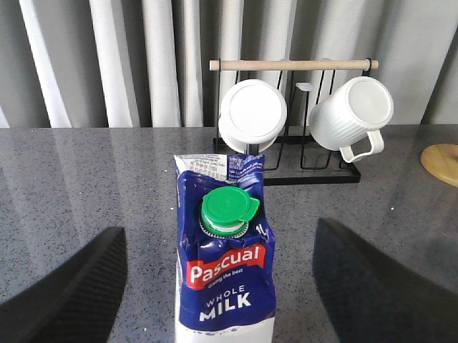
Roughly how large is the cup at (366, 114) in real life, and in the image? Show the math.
Physical span ≈ 11.3 cm
Opposite edges: (324, 147), (390, 96)
Span in pixels = √((390 - 324)² + (147 - 96)²) = 83 px
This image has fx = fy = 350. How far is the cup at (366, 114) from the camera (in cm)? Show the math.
Depth = focal length · physical span / span in pixels = 350 · 11.3 / 83 = 47.7 cm
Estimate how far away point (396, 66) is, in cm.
68.1
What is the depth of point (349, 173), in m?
0.58
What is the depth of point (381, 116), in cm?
46.7
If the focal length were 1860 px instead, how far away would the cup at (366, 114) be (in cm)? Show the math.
Depth = focal length · physical span / span in pixels = 1860 · 11.3 / 83 = 253.2 cm
